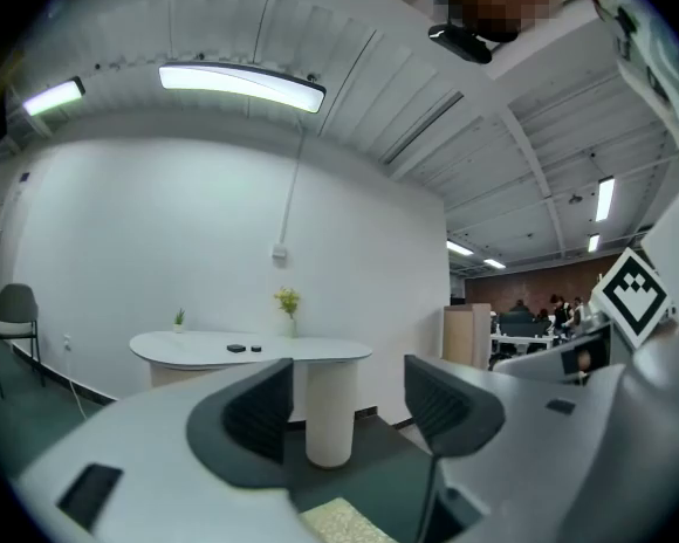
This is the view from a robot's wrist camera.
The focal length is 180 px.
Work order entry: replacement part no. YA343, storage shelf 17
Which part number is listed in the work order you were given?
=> The listed part number is YA343.
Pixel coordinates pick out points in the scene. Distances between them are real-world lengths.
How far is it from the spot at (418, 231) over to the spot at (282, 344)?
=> Approx. 1.78m
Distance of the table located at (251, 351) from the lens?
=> Approx. 0.71m
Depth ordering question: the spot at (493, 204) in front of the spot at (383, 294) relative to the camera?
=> Nope
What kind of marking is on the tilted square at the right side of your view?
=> A black-and-white blocky marker pattern
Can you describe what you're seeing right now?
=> I see my gripper's two dark fingers in front of a white table with two small plants and a couple of small black objects, set against a white wall, with people at desks in the background on the right.
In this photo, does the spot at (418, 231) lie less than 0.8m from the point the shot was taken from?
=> Nope
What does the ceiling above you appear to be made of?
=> It looks like white-painted corrugated metal panels.
